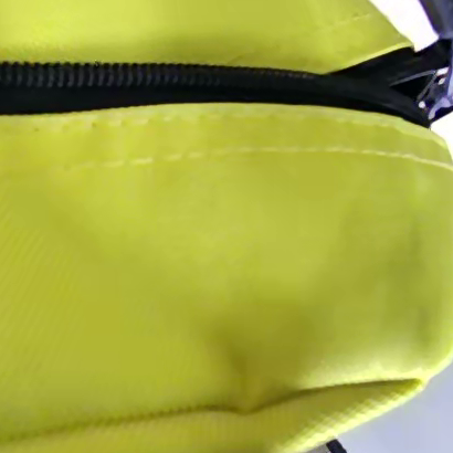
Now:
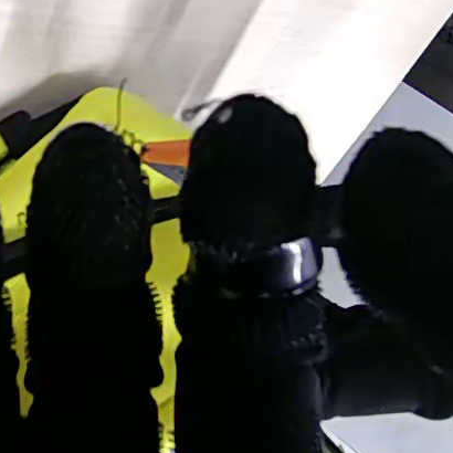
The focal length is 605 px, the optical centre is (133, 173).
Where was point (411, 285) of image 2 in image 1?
on the gripper
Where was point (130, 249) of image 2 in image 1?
moved
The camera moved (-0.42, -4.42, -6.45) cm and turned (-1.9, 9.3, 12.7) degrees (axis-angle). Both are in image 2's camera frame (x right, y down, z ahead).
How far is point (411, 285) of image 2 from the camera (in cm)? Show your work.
Same point in image 1: it moves with the camera, so can't triangulate
Depth ≈ 7.4 cm
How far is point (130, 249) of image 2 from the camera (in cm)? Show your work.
Same point in image 1: it moved, so can't triangulate
Depth ≈ 8.5 cm
